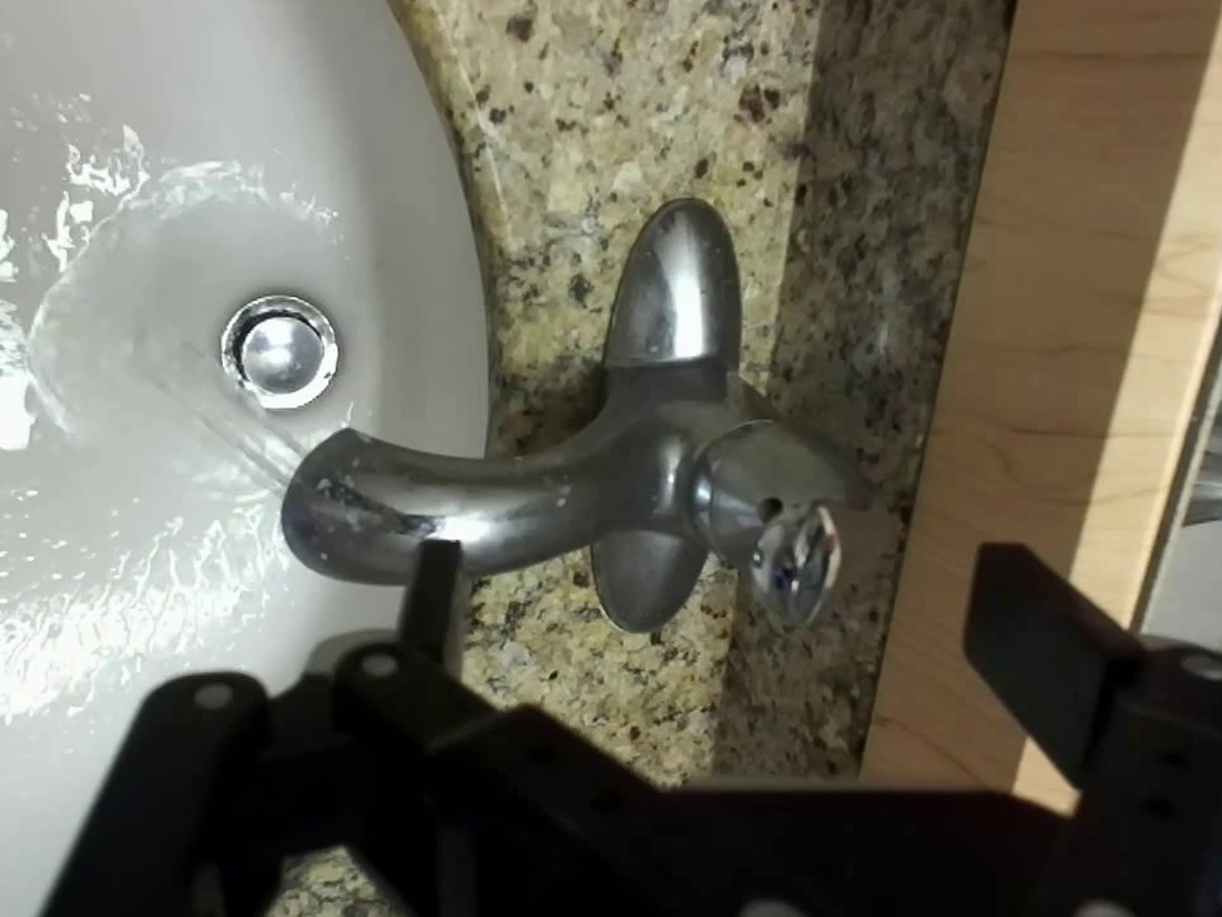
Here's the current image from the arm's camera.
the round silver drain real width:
52 millimetres
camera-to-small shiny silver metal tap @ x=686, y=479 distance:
277 millimetres
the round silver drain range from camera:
430 millimetres
